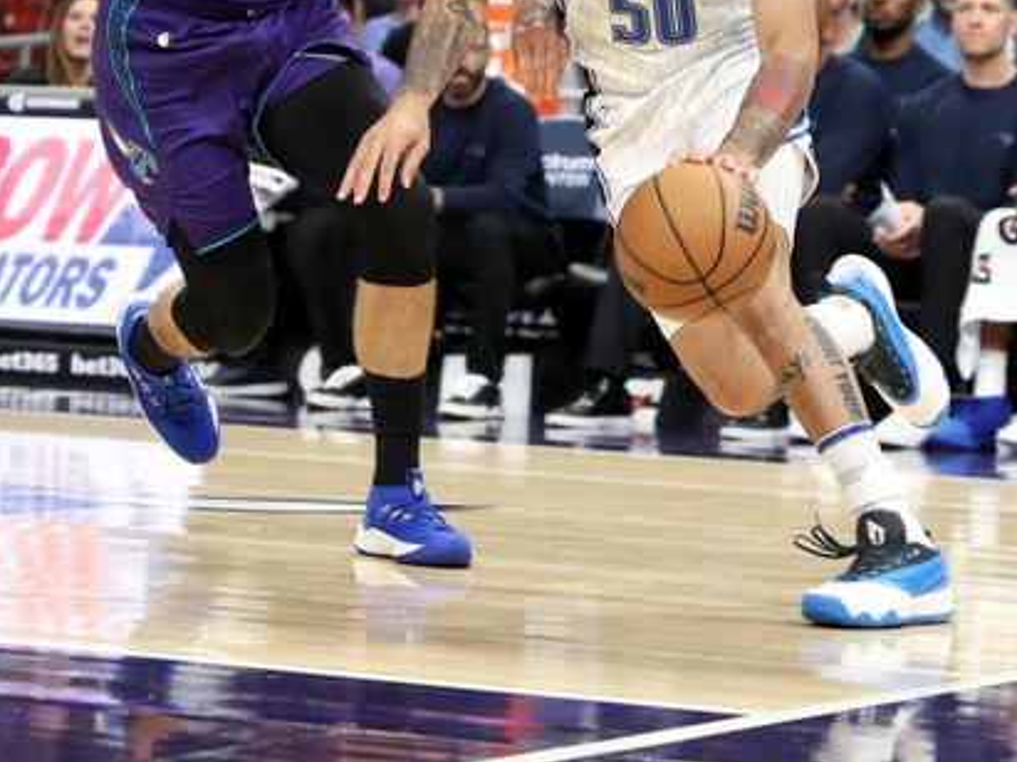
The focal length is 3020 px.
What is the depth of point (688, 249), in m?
5.273
